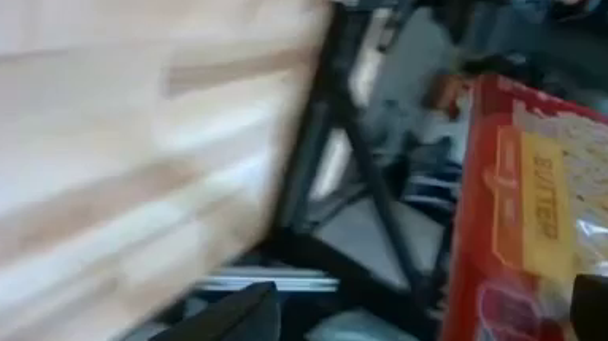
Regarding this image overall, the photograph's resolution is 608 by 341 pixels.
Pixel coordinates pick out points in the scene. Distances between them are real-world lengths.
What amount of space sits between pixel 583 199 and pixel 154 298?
442 mm

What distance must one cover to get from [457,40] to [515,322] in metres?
0.416

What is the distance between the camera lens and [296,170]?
2.001ft

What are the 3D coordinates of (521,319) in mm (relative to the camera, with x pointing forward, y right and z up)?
(101, 46, -31)

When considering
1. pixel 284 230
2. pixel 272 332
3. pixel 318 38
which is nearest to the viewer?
pixel 272 332

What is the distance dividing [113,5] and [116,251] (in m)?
0.191

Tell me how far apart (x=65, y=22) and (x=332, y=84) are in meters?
0.284

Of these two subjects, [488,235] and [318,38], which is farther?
[318,38]

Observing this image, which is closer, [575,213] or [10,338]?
[575,213]

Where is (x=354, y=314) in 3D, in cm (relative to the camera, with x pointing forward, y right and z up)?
(60.7, 6.2, -17.5)

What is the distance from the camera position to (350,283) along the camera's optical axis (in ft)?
2.041

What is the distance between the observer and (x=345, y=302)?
61.4 cm

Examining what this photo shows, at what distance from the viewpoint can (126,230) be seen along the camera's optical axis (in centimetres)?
42.1

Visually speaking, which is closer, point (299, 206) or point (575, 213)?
point (575, 213)

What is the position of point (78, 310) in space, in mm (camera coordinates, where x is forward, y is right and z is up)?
(416, -172, -109)

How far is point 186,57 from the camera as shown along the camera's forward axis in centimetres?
38.7

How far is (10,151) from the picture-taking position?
312mm

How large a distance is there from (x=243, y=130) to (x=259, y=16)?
11.2 cm

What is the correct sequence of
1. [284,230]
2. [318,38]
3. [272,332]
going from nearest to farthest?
1. [272,332]
2. [318,38]
3. [284,230]

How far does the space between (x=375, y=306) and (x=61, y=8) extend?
452 millimetres

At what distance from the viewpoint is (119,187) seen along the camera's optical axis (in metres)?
0.393

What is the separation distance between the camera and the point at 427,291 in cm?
57.3

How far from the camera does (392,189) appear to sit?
1.892 ft
